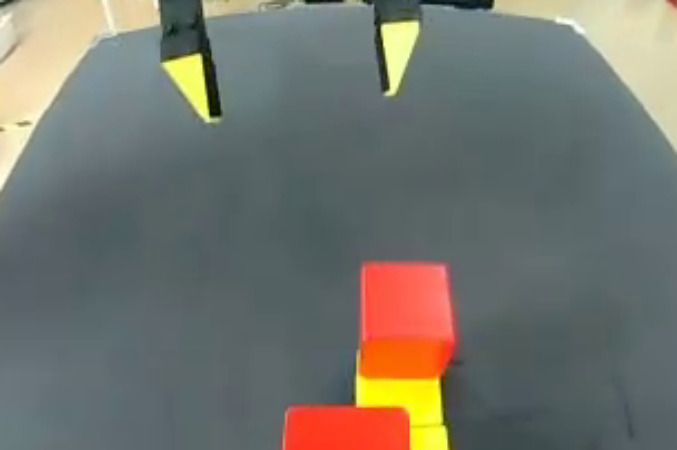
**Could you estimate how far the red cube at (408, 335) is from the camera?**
145 mm.

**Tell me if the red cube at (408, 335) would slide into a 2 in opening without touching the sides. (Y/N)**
Y.

